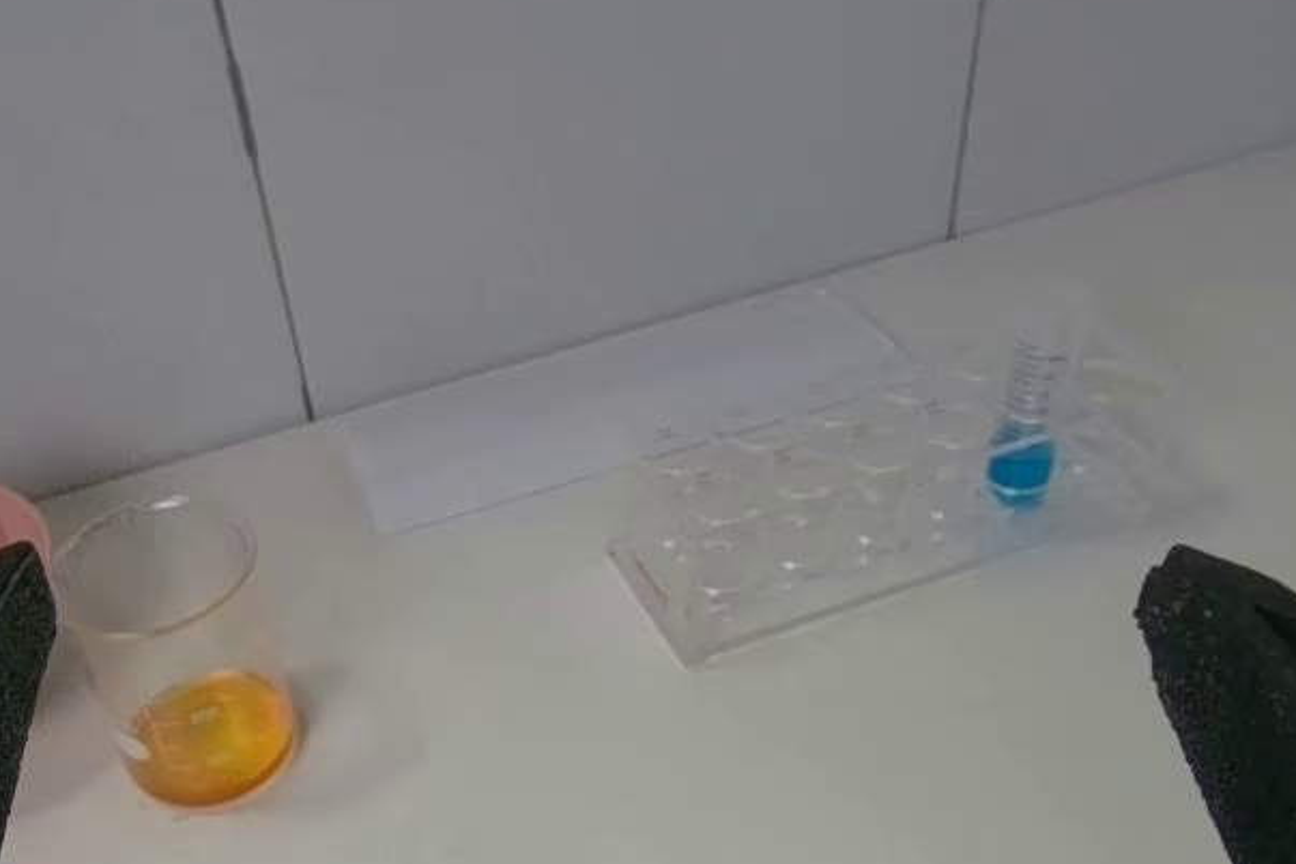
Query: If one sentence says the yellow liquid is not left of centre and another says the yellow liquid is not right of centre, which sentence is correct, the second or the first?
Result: The second.
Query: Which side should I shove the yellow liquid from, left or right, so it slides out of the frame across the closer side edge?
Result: Right.
